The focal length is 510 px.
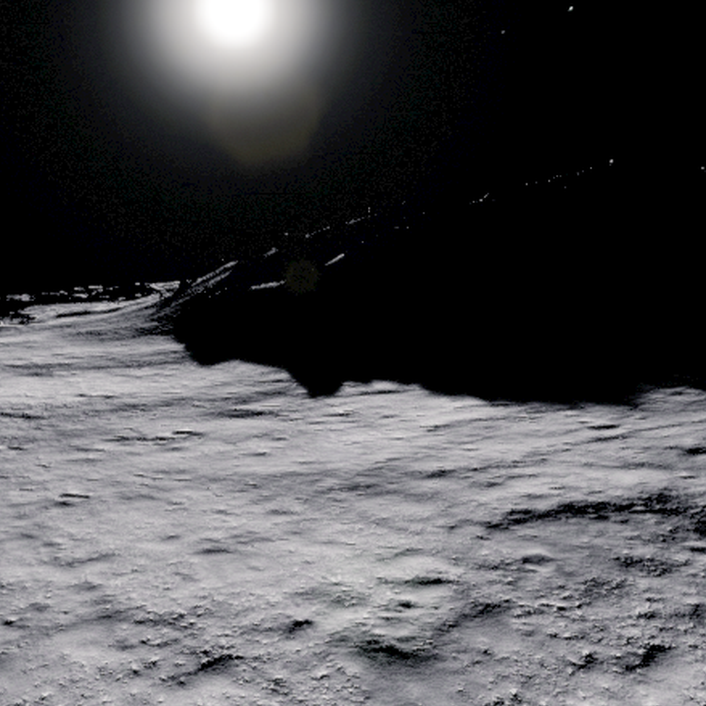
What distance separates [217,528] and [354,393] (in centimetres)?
1290

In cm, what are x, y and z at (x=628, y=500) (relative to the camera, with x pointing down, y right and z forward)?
(314, 573, 1129)

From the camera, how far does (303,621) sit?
7.85 m

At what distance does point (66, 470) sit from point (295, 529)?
817 cm

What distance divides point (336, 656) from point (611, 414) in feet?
42.4

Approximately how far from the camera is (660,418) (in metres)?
15.8

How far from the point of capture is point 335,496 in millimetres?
12550

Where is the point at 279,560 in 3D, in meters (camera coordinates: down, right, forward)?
(3.93, -1.43, 9.64)

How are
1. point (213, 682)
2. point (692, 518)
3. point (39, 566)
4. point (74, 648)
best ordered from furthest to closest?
point (692, 518) → point (39, 566) → point (74, 648) → point (213, 682)

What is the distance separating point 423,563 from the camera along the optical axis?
952 centimetres

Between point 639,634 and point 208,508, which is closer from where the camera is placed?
point 639,634

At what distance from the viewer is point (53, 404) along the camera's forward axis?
2370cm

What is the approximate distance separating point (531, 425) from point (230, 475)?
370 inches

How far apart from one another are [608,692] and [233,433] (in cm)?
1395

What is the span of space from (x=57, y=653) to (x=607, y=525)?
9.75m

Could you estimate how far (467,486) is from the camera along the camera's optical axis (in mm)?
12650

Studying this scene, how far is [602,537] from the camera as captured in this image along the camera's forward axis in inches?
393

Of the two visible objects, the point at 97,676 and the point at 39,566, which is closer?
the point at 97,676

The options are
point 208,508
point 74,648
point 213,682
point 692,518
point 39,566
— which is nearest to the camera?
point 213,682

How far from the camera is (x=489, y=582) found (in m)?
8.86

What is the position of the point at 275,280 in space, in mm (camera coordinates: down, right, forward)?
(-8260, -9207, 59303)

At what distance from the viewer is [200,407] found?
22.4 m

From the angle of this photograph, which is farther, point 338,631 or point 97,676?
point 338,631
